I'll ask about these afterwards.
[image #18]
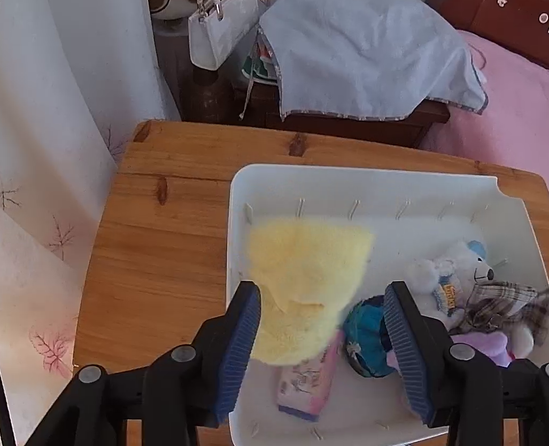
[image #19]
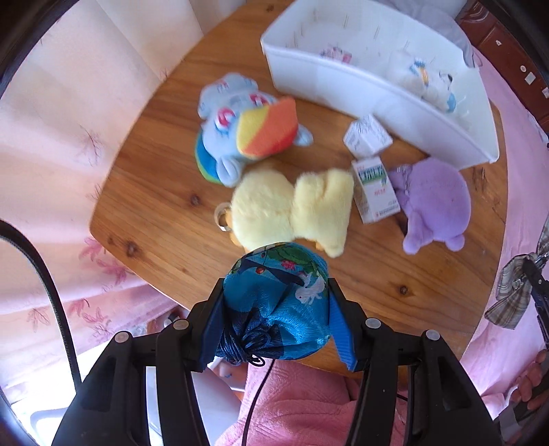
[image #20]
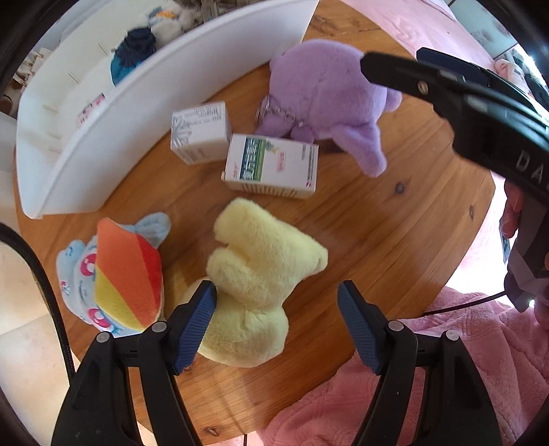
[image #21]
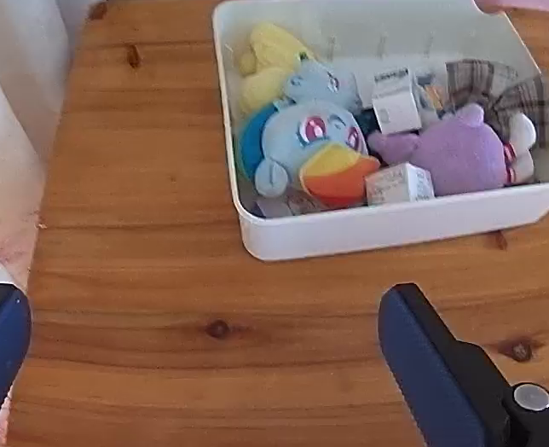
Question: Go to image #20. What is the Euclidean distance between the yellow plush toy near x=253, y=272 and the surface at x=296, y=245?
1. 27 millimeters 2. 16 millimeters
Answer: 1. 27 millimeters

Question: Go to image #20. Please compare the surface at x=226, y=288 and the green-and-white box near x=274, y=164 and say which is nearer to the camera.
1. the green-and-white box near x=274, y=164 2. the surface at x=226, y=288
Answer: 2. the surface at x=226, y=288

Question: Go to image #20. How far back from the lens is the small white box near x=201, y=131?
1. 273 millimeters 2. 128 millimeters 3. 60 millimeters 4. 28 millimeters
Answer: 2. 128 millimeters

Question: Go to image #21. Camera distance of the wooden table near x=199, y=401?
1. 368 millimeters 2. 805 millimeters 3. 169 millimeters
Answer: 1. 368 millimeters

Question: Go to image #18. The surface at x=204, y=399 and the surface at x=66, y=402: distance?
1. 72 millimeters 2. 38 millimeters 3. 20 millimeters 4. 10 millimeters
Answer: 2. 38 millimeters

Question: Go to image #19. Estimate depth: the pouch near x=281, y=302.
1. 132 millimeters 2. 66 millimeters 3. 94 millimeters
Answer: 3. 94 millimeters

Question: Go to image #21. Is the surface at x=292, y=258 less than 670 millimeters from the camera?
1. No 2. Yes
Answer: 2. Yes

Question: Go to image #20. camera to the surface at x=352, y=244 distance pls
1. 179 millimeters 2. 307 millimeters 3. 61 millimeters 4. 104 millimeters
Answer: 1. 179 millimeters

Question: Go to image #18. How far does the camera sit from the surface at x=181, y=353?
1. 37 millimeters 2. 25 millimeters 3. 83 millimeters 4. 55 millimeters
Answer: 3. 83 millimeters

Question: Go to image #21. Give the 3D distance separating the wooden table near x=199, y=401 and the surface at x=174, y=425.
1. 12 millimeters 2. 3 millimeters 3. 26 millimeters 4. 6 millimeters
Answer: 3. 26 millimeters

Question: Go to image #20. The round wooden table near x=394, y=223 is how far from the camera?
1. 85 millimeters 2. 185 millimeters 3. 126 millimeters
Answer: 2. 185 millimeters

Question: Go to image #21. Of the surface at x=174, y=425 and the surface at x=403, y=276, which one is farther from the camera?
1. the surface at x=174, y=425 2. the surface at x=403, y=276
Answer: 2. the surface at x=403, y=276

